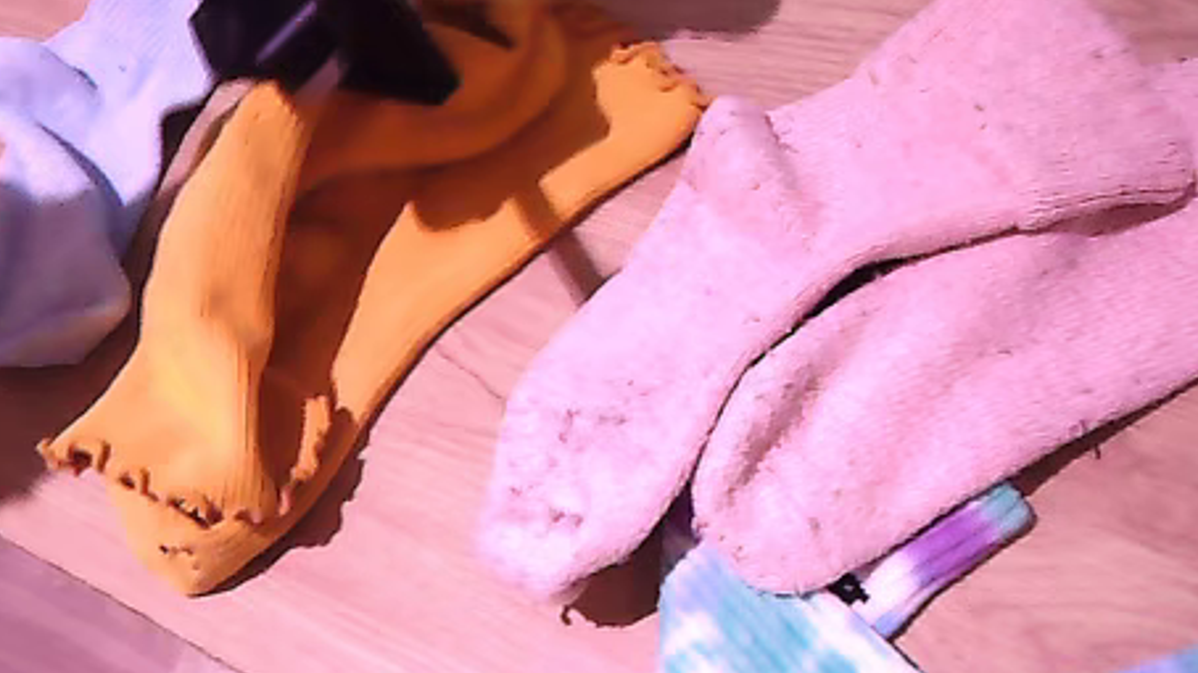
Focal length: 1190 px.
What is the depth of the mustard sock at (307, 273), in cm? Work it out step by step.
Actual size ≈ 21.1 cm
Endpoints: (106, 473), (583, 2)
Size in the image = √((583 - 106)² + (473 - 2)²) = 670 px
Depth = focal length · actual size / size in the image = 1190 · 21.1 / 670 = 37.5 cm
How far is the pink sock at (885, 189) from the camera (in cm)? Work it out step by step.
Actual size ≈ 19.4 cm
Endpoints: (500, 444), (1117, 37)
Size in the image = √((1117 - 500)² + (444 - 37)²) = 739 px
Depth = focal length · actual size / size in the image = 1190 · 19.4 / 739 = 31.2 cm
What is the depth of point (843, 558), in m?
0.281
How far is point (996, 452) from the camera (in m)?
0.283
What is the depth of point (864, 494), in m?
0.282
